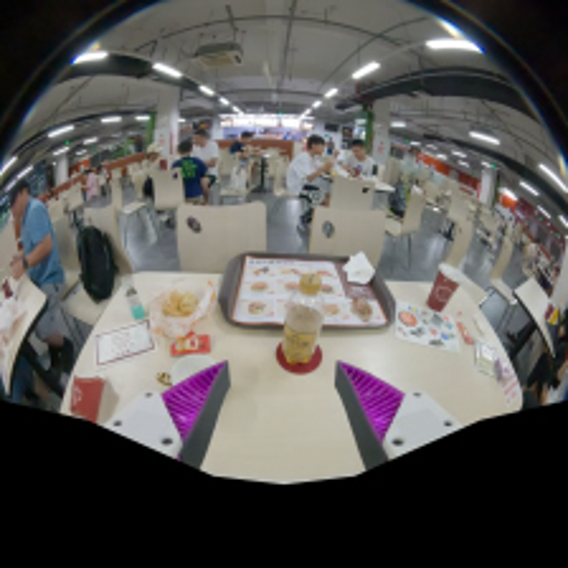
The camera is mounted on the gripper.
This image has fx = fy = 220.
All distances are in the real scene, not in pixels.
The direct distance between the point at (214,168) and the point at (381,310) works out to 3.104 meters.
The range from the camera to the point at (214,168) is 2.777 meters.
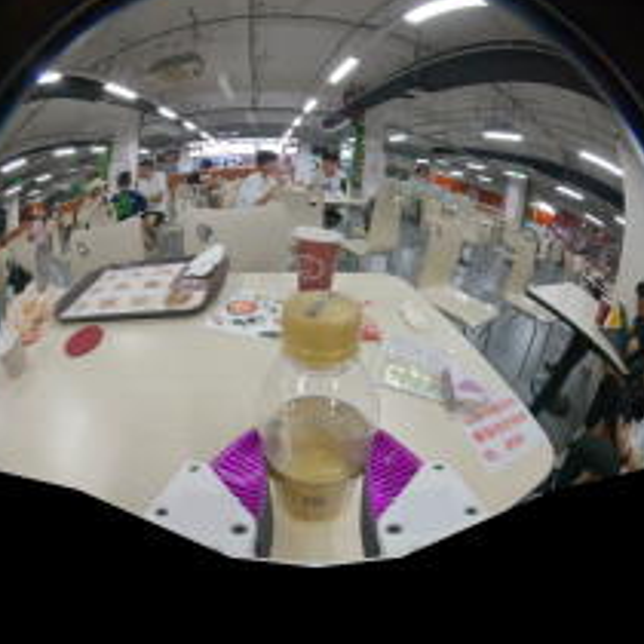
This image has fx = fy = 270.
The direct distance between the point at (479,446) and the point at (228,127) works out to 8.587 meters.
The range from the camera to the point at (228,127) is 5.867 meters.
